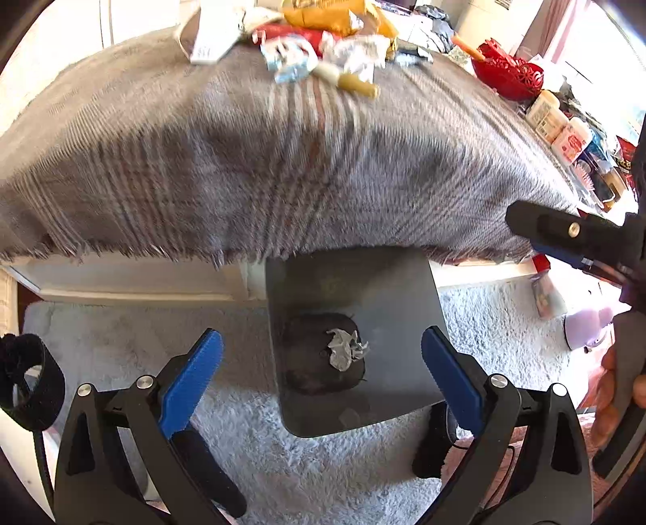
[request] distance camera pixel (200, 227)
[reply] 6.9in
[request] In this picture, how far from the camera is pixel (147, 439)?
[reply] 1.5in
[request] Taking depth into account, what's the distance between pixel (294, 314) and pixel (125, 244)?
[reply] 7.0in
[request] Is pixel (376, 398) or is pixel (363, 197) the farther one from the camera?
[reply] pixel (376, 398)
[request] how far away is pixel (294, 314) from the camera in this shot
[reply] 9.0in
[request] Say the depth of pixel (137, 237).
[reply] 6.7in
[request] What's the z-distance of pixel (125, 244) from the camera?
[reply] 6.9in
